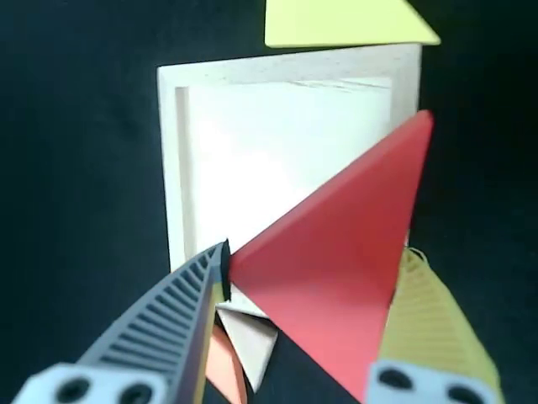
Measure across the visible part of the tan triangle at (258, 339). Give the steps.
Physical size ≈ 2.5 cm
Opposite edges: (235, 350), (277, 331)
Size in the image = sqrt((277 - 235)^2 + (350 - 331)^2) = 46 px
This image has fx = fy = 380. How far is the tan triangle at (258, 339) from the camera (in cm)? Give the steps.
Distance = focal length * physical size / size in the image = 380 * 2.5 / 46 = 20.7 cm
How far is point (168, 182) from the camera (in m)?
0.199
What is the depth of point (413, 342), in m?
0.086
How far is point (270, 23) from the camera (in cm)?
16.5
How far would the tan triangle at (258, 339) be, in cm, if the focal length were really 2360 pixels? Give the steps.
Distance = focal length * physical size / size in the image = 2360 * 2.5 / 46 = 128.3 cm
